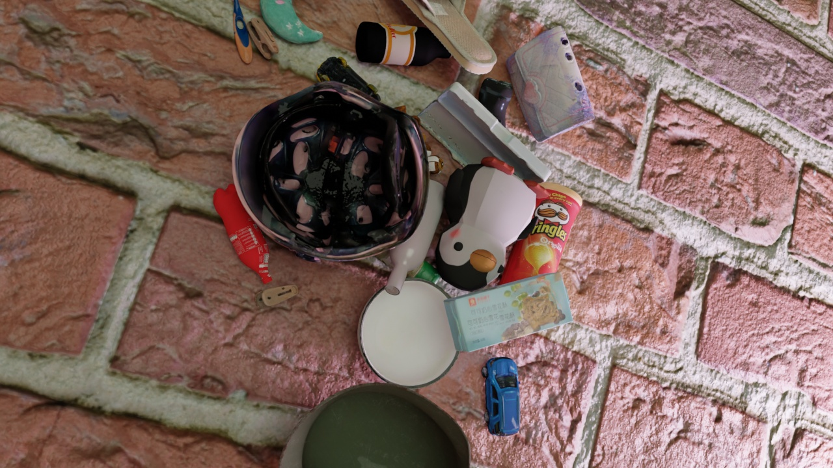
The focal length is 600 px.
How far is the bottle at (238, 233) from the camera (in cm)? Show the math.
Endpoints: (220, 188), (269, 282)
Actual size ≈ 14.4 cm
Size in the image = √((269 - 220)² + (282 - 188)²) = 106 px
Distance = focal length · actual size / size in the image = 600 · 14.4 / 106 = 81.5 cm
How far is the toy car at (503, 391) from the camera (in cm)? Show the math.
Endpoints: (498, 357), (504, 436)
Actual size ≈ 12.2 cm
Size in the image = √((504 - 498)² + (436 - 357)²) = 79 px
Distance = focal length · actual size / size in the image = 600 · 12.2 / 79 = 92.7 cm
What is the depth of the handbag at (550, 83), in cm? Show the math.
Endpoints: (532, 39), (568, 130)
Actual size ≈ 16.1 cm
Size in the image = √((568 - 532)² + (130 - 39)²) = 98 px
Distance = focal length · actual size / size in the image = 600 · 16.1 / 98 = 98.6 cm
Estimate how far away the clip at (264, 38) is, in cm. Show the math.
Endpoints: (251, 18), (273, 55)
Actual size ≈ 6.2 cm
Size in the image = √((273 - 251)² + (55 - 18)²) = 43 px
Distance = focal length · actual size / size in the image = 600 · 6.2 / 43 = 86.5 cm
